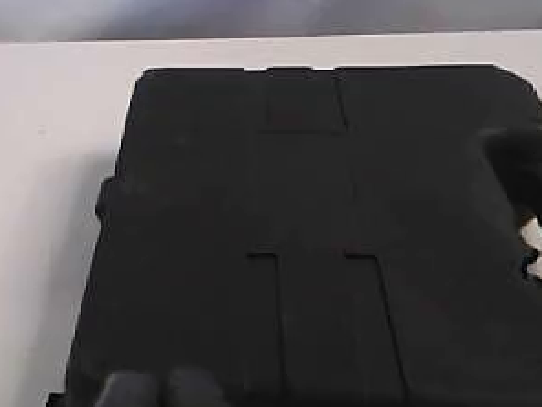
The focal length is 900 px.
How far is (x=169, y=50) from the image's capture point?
66.7 cm

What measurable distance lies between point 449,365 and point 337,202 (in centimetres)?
9.8

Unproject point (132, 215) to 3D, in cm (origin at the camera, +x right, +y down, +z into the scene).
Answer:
(-5.6, 0.5, 36.5)

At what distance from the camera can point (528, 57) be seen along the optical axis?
656 mm

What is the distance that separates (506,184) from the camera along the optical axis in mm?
450

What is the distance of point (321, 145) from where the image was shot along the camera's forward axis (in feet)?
1.369

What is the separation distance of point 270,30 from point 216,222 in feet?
1.579

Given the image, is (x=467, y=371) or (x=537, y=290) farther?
(x=537, y=290)

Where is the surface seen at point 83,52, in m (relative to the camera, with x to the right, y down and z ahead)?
(-0.139, -0.113, 0.663)

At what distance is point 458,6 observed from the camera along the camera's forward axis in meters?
0.827

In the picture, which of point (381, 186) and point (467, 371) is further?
point (381, 186)

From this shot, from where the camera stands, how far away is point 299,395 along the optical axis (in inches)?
11.31

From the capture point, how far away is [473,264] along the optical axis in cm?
34.4

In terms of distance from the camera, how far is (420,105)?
0.456 metres

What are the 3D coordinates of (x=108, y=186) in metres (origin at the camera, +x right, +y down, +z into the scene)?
(-0.071, -0.008, 0.389)

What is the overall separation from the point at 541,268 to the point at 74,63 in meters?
0.359

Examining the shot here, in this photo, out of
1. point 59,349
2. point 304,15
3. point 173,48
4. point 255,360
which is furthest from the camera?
point 304,15

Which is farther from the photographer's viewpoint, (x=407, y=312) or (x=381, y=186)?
(x=381, y=186)

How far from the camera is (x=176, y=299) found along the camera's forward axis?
320mm

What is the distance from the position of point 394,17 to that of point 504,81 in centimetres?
35.1

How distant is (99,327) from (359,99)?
0.207m

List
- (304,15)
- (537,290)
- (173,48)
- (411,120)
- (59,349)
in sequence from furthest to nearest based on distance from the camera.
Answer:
(304,15) → (173,48) → (411,120) → (59,349) → (537,290)

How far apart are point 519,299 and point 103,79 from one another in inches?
14.82
